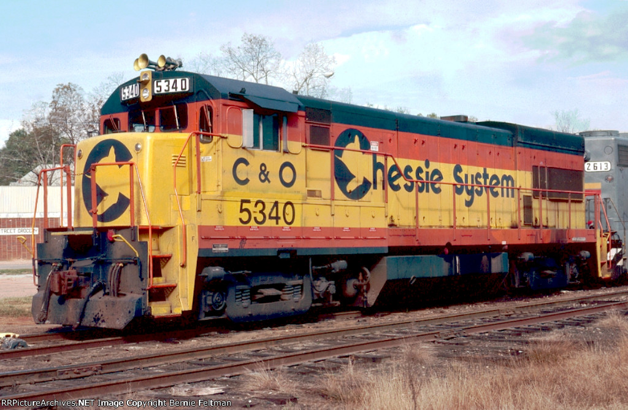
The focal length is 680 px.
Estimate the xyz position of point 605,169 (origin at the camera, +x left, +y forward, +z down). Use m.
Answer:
(-7.71, 17.94, -0.95)

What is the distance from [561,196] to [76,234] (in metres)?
11.2

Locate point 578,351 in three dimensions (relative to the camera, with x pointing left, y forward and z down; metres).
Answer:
(-2.93, 7.51, 1.62)

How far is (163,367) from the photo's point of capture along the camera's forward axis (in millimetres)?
7180

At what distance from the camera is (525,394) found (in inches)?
214

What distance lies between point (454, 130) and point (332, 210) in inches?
171

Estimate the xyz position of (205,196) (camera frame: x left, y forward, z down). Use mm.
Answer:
(1423, 8898, -117)

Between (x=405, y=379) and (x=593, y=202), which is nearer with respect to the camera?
(x=405, y=379)

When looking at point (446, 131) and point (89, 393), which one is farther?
point (446, 131)

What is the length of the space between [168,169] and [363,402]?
4851 mm

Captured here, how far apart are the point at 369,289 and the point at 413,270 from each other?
92cm

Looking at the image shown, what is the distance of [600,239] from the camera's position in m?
15.8

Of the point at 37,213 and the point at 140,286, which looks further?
the point at 37,213

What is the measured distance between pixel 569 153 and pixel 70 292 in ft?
40.3

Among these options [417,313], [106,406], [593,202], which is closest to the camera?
[106,406]

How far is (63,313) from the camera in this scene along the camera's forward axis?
899 cm

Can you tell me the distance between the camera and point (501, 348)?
8297 millimetres

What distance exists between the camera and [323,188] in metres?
10.7

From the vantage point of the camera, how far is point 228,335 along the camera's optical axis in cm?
953

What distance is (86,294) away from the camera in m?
8.84

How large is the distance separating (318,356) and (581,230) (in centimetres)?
990

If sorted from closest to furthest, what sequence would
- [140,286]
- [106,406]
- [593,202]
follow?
[106,406]
[140,286]
[593,202]

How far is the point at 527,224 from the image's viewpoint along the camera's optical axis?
1498 centimetres
